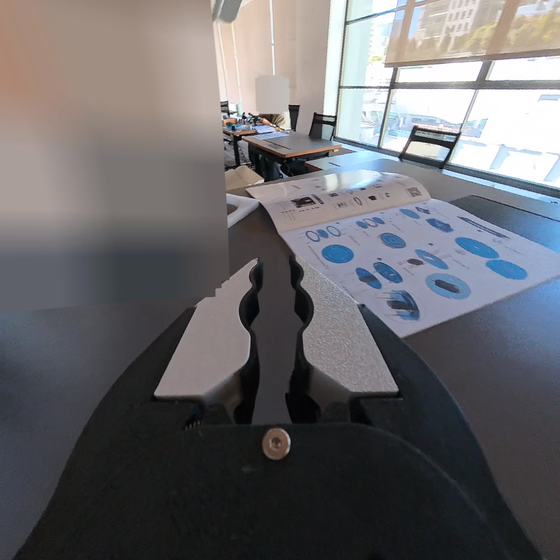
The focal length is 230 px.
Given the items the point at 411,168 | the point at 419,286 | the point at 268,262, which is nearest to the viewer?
the point at 419,286

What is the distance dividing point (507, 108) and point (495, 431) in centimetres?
380.6

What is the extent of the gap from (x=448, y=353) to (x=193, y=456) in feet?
0.679

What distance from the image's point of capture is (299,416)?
0.511 ft

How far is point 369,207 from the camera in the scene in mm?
384

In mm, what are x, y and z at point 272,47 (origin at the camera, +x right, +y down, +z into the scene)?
(-151, -4724, 4766)

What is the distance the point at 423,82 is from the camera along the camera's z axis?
310.0 cm

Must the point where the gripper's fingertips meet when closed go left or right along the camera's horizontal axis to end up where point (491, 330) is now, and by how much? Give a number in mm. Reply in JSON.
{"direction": "right", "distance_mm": 182}

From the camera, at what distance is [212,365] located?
7.1 cm

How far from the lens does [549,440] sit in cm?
14.0

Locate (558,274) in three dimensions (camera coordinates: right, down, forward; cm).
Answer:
(29.7, -0.5, 25.1)

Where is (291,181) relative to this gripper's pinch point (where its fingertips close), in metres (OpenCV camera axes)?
(0.026, -0.197, 0.351)

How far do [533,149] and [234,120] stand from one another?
3998 millimetres

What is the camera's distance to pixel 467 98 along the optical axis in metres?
2.764

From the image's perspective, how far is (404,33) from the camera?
3.043 m

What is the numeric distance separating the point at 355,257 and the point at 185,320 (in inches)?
9.56

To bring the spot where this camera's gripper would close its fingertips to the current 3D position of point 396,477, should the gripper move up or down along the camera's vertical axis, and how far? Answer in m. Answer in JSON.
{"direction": "down", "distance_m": 0.051}

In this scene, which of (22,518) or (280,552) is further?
(22,518)

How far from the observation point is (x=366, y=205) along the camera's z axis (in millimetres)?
386

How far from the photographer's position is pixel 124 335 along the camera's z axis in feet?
0.702

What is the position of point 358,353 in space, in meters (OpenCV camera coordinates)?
(0.025, 0.024, 0.075)

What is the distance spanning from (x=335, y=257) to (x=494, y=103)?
374.5 centimetres

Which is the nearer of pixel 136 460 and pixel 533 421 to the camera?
pixel 136 460

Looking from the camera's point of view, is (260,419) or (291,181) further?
(291,181)

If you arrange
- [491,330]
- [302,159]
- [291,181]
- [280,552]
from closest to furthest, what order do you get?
1. [280,552]
2. [491,330]
3. [291,181]
4. [302,159]

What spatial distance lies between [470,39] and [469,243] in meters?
3.821

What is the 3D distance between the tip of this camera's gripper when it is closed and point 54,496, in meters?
0.128
